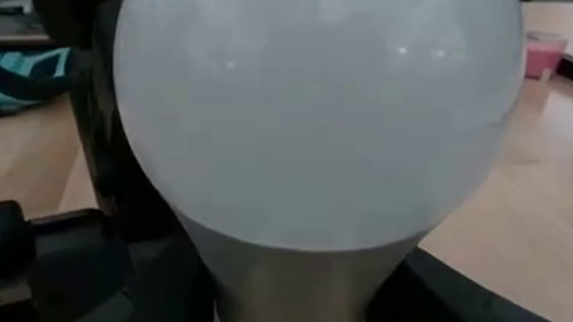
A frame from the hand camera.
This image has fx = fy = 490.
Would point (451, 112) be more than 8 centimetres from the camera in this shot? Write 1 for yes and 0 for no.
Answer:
0
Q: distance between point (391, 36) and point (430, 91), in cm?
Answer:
0.8 centimetres
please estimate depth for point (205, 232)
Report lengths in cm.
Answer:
6.3 centimetres
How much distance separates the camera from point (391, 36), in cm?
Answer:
5.6 centimetres
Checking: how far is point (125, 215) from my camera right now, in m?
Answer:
0.168 metres
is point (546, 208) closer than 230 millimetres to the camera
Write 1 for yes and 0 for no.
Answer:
0
